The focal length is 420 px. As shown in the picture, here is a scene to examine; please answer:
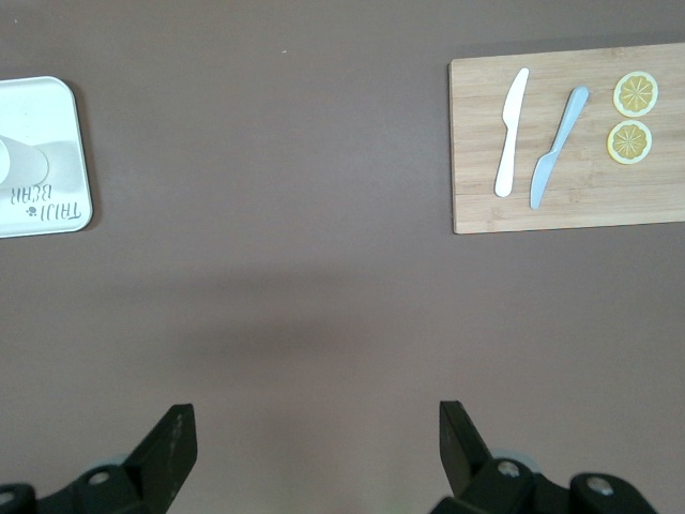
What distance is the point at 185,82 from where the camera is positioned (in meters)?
0.587

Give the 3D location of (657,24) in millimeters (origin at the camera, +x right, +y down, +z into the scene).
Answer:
(422, -317, 556)

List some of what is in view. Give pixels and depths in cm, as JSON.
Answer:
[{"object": "tray", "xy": [43, 205], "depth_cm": 61.2}]

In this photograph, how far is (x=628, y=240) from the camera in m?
0.592

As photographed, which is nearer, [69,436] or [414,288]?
[414,288]

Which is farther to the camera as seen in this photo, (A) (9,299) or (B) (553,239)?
(A) (9,299)

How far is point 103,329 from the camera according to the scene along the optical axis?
2.083ft

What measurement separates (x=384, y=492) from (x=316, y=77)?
25.05 inches

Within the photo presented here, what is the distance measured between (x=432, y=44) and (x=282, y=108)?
0.228m

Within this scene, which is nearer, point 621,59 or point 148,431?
point 621,59

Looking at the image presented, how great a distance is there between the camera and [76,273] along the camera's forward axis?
0.626 meters

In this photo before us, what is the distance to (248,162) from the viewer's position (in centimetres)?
59.7

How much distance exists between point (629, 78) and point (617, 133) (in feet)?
0.241

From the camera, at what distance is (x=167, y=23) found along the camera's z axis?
1.894 ft

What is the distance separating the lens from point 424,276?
609 mm

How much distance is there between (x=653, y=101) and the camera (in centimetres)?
56.2

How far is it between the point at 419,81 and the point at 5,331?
0.731 metres

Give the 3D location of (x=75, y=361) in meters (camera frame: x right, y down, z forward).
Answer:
(-0.422, 0.161, 0.642)
